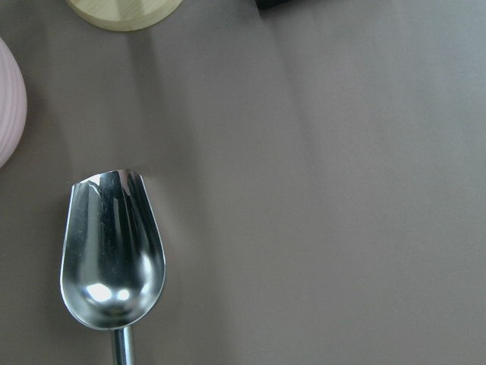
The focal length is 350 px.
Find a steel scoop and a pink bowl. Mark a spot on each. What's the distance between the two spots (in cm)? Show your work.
Steel scoop: at (114, 260), depth: about 32.7 cm
Pink bowl: at (12, 87), depth: about 29.3 cm
Gap in the image plane: about 16.9 cm
Depth gap = 32.7 - 29.3 = 3.4 cm
Straight-line distance = sqrt(gap in the image plane^2 + depth gap^2) = sqrt(16.9^2 + 3.4^2) = 17.2 cm
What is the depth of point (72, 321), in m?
0.351
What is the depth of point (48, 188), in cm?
36.0
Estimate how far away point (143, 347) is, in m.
0.345
